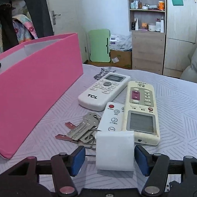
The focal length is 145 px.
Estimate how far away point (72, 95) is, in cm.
28.9
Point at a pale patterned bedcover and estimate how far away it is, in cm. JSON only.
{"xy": [188, 121], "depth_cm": 21.2}
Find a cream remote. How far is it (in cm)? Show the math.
Location: (141, 111)
Endpoints: (123, 111), (157, 114)
Size in pixels = sqrt((157 - 123)^2 + (114 - 111)^2) = 34 px
Real size: about 5.2 cm
Depth = focal length * real size / size in pixels = 145 * 5.2 / 34 = 22.2 cm
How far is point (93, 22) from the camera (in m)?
2.013
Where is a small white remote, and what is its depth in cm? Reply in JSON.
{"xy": [112, 119], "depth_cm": 22.0}
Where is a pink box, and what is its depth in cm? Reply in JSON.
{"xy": [20, 90], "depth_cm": 18.0}
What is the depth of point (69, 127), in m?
0.217
